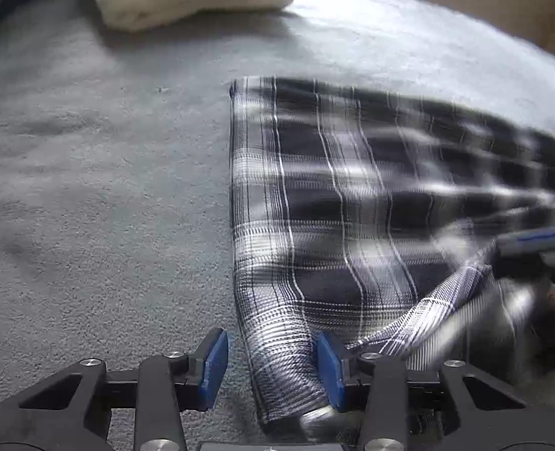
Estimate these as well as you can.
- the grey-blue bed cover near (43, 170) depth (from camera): 0.210 m
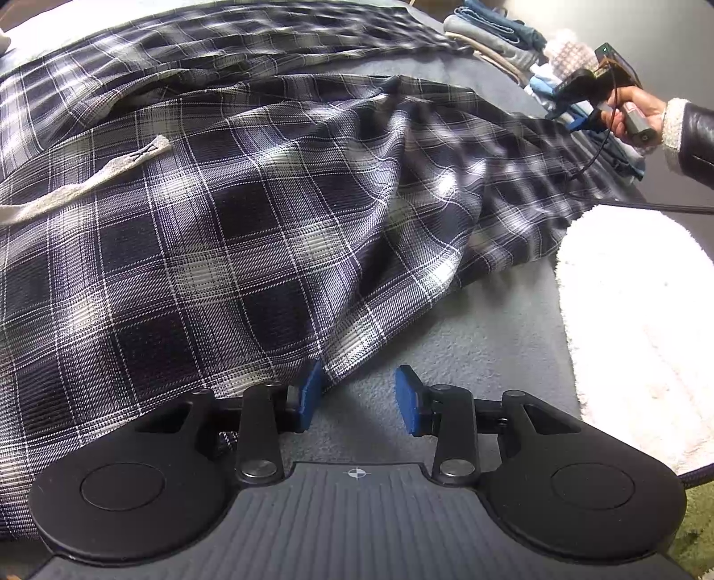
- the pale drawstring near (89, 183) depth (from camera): 0.132 m
